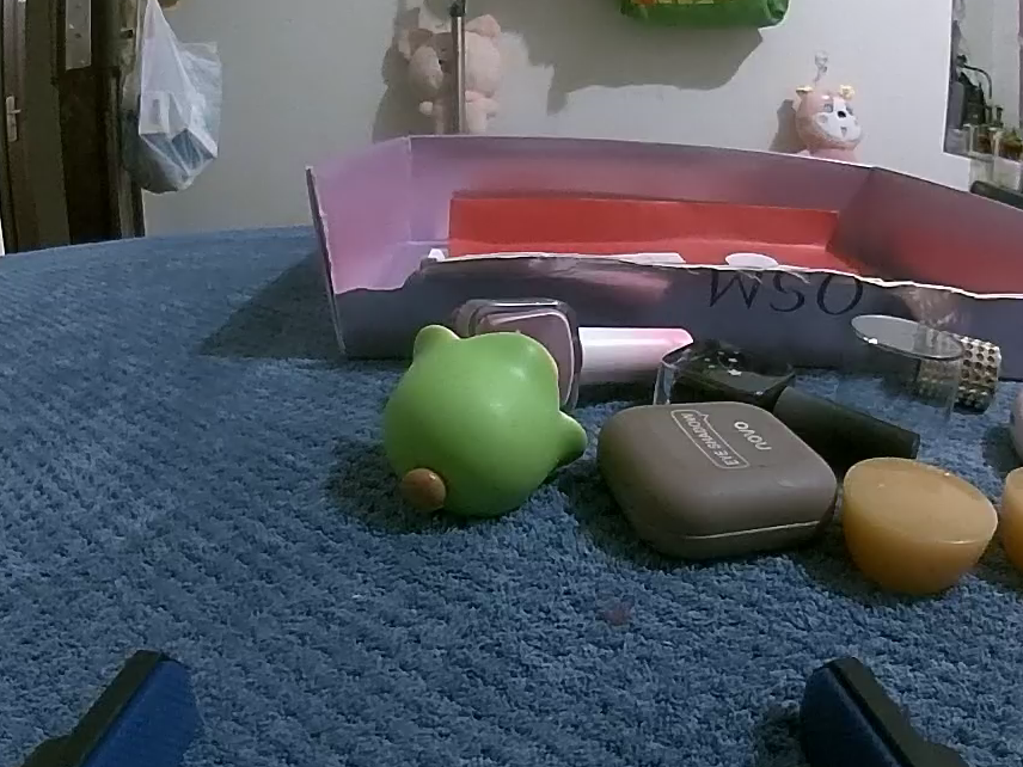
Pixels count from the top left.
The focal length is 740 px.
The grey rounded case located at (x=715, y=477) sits 14.9 centimeters from the camera.
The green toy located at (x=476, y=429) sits 15.5 centimeters from the camera.
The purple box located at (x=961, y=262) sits 33.5 centimeters from the camera.
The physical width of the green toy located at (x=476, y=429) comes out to 4.7 centimeters.
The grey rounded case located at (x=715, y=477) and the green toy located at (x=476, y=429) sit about 5.1 centimeters from each other.
